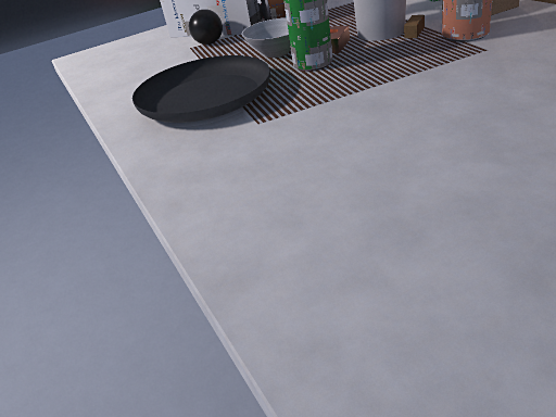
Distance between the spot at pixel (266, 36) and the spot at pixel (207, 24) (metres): 0.127 m
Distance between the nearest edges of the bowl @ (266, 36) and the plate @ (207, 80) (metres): 0.035 m
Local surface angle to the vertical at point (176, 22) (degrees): 0 degrees
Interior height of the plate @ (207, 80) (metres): 0.025 m
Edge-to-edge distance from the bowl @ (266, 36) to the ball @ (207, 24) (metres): 0.095 m
